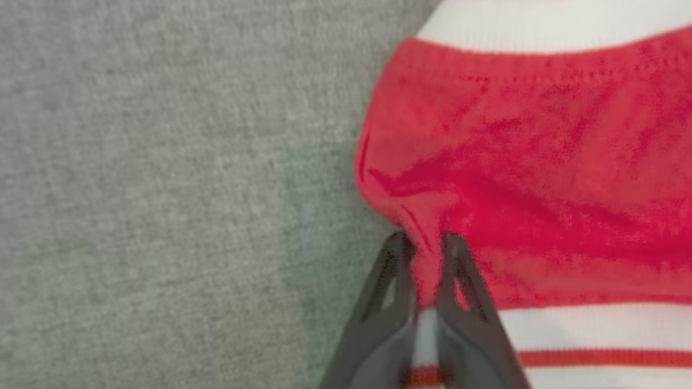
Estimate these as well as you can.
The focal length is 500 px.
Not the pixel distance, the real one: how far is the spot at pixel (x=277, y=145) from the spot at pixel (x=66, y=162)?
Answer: 4.2 cm
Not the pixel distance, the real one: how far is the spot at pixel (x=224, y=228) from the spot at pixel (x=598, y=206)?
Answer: 8.5 cm
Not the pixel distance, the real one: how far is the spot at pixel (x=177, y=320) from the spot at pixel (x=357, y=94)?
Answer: 6.3 cm
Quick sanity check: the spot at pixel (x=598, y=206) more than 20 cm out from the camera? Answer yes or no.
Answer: no
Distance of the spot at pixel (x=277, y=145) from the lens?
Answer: 10.9 cm
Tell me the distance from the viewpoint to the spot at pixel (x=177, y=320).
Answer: 10.9 cm
